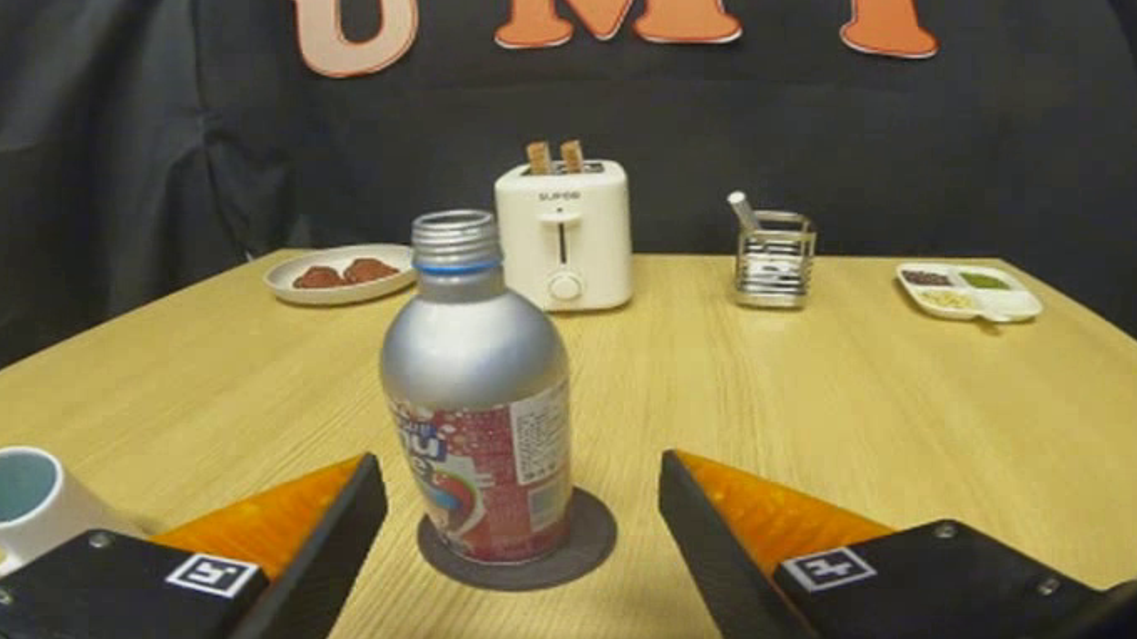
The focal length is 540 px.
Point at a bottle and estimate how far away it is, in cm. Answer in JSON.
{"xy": [477, 395], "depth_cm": 18.6}
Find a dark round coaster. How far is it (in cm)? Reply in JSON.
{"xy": [589, 541], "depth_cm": 25.0}
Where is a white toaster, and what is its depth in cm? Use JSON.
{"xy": [564, 233], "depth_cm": 57.4}
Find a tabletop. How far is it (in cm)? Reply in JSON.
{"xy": [925, 439], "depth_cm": 27.6}
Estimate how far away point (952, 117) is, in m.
0.610
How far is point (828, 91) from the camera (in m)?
0.683
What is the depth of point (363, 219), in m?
1.035
